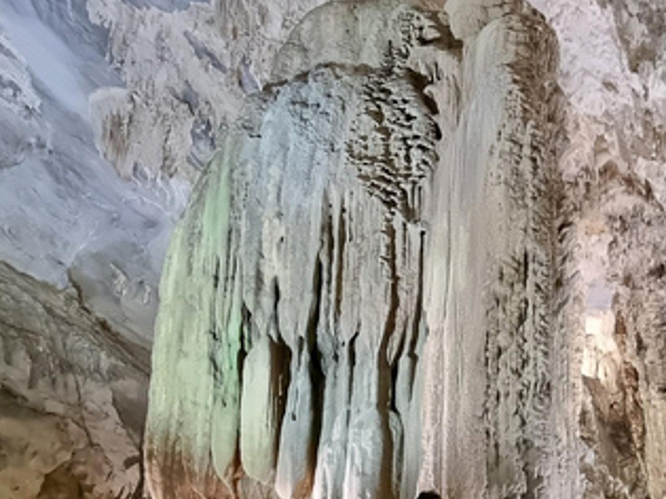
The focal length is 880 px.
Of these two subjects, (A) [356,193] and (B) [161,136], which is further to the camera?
(B) [161,136]

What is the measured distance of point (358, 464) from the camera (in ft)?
23.9

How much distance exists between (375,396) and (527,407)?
54.7 inches

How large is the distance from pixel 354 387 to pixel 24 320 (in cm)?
896

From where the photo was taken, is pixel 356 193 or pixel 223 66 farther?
pixel 223 66

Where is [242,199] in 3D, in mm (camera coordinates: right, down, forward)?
(-872, -489, 9075)

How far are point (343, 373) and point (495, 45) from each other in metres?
3.23

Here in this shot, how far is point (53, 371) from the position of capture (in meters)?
15.2

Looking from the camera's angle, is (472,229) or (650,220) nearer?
(472,229)

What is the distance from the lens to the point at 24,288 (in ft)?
49.9

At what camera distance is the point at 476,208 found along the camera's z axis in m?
7.38

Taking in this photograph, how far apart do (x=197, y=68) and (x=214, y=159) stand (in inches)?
114

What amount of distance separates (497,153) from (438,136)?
0.91 meters

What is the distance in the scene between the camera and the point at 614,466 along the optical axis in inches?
596

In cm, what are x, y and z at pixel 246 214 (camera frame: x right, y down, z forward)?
(-82, -34, 897)

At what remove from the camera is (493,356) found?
6853mm

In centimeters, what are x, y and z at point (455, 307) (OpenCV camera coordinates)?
(103, 48, 719)

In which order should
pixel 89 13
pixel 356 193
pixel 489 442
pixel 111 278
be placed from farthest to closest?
pixel 111 278 > pixel 89 13 > pixel 356 193 > pixel 489 442

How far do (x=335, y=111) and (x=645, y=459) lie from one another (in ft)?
34.3

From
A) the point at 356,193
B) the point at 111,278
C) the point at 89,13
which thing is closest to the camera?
the point at 356,193

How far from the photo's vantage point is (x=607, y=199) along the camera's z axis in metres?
12.7

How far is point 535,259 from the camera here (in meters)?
7.23

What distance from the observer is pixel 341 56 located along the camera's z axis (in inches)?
357
